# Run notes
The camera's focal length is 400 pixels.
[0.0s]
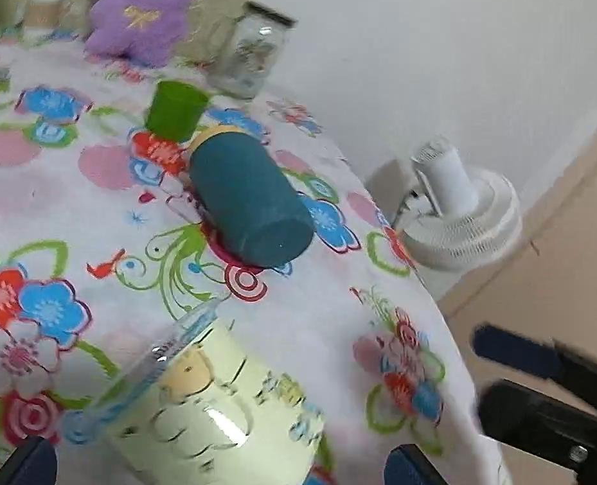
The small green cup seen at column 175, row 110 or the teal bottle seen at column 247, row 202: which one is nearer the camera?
teal bottle

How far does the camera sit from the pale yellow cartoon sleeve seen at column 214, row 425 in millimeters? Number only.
111

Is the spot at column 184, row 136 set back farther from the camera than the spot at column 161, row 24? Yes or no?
no

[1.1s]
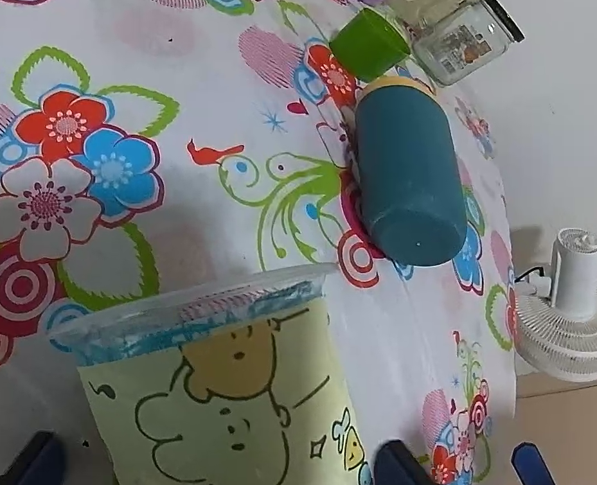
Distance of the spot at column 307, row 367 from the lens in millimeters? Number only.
78

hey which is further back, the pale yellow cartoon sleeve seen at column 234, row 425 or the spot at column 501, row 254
spot at column 501, row 254

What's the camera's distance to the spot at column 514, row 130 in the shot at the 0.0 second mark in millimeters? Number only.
957

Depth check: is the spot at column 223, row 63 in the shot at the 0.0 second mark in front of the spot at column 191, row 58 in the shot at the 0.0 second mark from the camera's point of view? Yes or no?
yes

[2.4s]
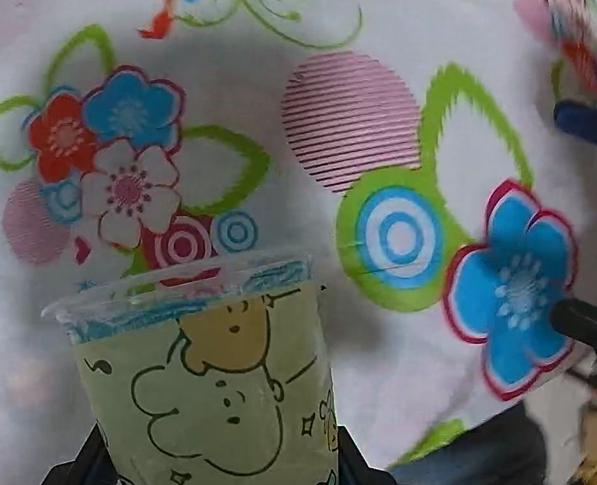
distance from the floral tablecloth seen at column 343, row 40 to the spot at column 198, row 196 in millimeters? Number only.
90

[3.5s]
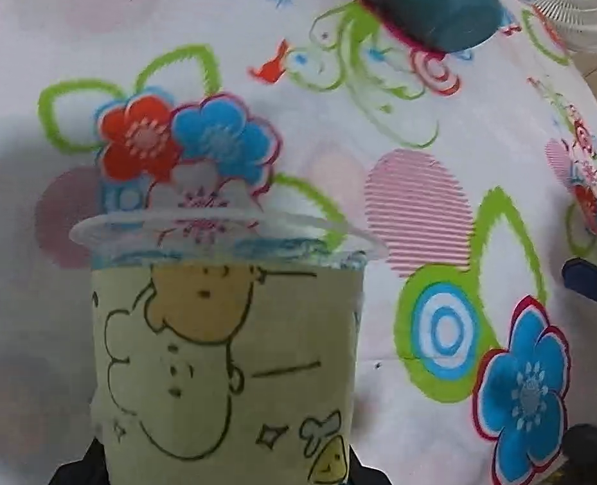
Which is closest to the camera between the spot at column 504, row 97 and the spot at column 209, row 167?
spot at column 209, row 167

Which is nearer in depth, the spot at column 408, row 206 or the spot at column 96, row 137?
spot at column 96, row 137

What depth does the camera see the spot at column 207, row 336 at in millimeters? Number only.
63

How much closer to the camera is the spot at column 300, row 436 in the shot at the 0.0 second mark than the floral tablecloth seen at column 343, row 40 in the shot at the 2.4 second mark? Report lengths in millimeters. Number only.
25

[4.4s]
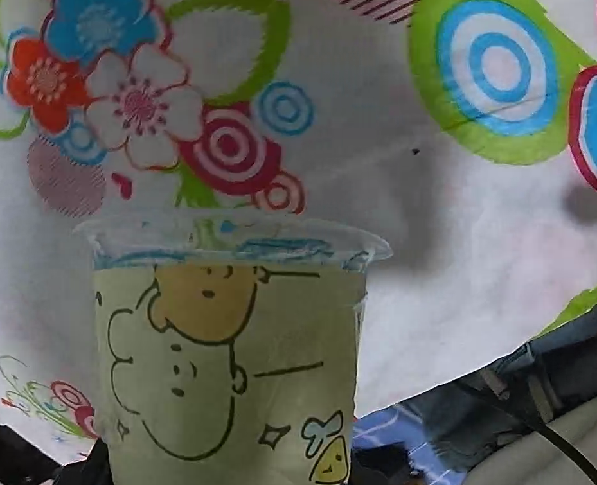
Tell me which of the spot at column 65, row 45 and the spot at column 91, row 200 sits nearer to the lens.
spot at column 65, row 45

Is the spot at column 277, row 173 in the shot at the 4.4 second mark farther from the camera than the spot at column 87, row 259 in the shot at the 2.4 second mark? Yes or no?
no

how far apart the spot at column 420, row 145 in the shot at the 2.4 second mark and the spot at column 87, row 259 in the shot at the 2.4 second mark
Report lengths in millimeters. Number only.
141

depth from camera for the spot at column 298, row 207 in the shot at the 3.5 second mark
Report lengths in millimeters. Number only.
147

